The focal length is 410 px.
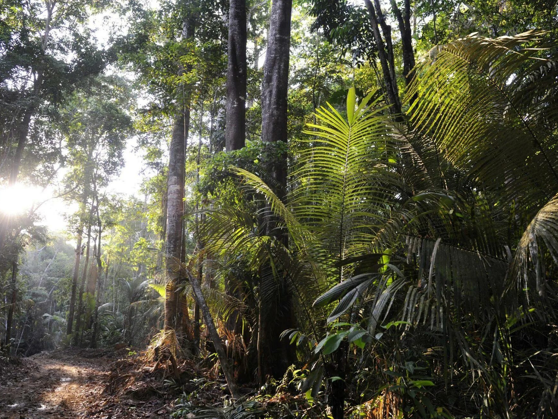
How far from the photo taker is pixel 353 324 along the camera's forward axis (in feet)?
8.06

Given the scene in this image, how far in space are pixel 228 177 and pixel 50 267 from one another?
3996cm

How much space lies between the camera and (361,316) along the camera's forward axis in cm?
327

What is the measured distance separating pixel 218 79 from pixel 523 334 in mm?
7744

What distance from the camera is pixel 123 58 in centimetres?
977

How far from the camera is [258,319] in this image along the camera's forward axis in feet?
16.7

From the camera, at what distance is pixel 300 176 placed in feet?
12.9

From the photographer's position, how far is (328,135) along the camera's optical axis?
3154 mm

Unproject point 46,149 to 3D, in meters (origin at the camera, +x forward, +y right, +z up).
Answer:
(16.63, -9.38, 2.42)

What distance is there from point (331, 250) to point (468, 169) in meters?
1.23

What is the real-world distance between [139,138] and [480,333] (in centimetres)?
1588

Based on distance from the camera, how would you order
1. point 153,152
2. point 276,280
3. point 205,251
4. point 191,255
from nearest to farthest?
point 276,280, point 205,251, point 191,255, point 153,152

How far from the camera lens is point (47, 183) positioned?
17811 mm

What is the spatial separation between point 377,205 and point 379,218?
23.1 inches

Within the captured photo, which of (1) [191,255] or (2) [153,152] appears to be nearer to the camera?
(1) [191,255]

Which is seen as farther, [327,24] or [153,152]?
[153,152]

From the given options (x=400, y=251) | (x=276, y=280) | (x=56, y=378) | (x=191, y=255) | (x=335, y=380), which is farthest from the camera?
(x=56, y=378)

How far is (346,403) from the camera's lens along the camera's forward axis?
3415 mm

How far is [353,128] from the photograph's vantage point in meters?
3.06

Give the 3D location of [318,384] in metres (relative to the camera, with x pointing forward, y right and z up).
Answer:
(2.52, 0.24, -1.06)

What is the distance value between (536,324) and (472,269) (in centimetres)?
119

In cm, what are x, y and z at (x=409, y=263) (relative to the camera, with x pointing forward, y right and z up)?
(252, 79, -33)
